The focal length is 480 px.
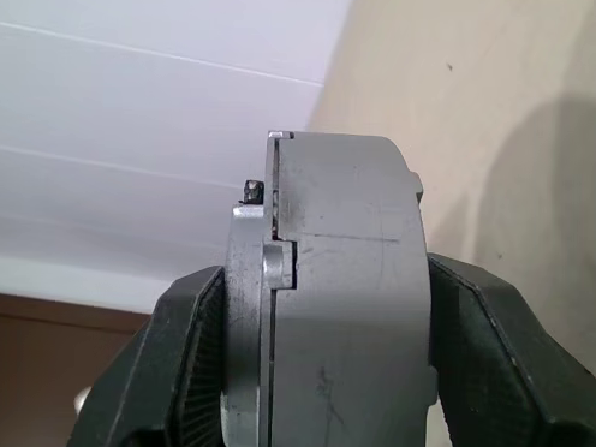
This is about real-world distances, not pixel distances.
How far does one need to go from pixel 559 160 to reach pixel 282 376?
0.15 metres

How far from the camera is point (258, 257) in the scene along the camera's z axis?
0.294 feet

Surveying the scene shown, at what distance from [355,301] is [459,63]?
23.2 cm

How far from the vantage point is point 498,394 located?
0.218ft

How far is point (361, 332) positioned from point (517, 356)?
0.97 inches

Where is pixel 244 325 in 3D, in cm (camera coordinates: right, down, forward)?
(-1.0, 1.8, 8.5)

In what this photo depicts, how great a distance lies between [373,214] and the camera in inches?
3.58

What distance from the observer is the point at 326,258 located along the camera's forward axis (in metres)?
0.08

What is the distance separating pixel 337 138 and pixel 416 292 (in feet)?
0.14

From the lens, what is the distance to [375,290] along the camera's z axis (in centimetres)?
8.2

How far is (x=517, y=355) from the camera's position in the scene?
64mm

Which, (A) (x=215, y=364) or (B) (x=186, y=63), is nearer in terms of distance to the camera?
(A) (x=215, y=364)

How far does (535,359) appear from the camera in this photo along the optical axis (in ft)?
0.21

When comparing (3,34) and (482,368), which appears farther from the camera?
(3,34)

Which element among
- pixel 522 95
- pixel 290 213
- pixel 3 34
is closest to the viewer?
pixel 290 213

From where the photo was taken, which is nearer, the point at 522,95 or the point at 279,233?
the point at 279,233

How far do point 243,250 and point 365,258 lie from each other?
24mm

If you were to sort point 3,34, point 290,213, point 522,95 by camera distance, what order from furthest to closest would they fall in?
point 3,34
point 522,95
point 290,213

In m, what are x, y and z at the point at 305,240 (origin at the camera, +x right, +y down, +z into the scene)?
(0.001, 0.003, 0.085)

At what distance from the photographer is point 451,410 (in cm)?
8.3

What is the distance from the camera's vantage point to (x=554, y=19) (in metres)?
0.19

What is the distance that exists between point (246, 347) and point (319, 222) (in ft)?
0.09

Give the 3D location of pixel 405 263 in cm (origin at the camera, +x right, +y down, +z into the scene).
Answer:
(1.9, 0.7, 8.5)
